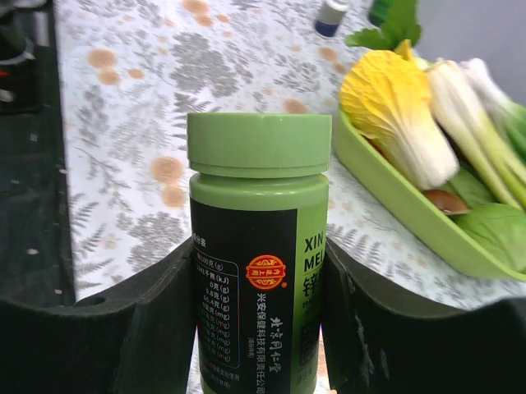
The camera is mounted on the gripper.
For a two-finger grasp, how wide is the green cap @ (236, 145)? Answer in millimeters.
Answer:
18 millimeters
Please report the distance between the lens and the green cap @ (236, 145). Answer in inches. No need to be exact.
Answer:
4 inches
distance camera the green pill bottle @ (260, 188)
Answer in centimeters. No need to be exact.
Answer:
9 centimeters
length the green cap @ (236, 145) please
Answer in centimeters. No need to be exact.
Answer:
4 centimeters
